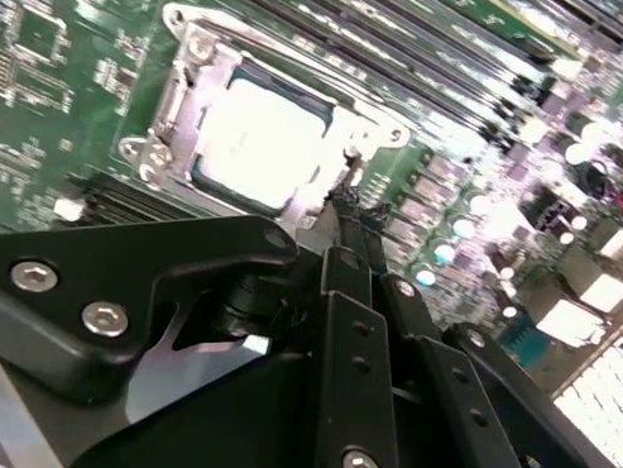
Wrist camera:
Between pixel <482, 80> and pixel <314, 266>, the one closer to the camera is pixel <314, 266>.
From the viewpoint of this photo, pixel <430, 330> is 11.1 cm away.
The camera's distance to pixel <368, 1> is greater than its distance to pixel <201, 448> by 11.8 cm.
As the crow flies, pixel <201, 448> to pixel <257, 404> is 1.3 cm.
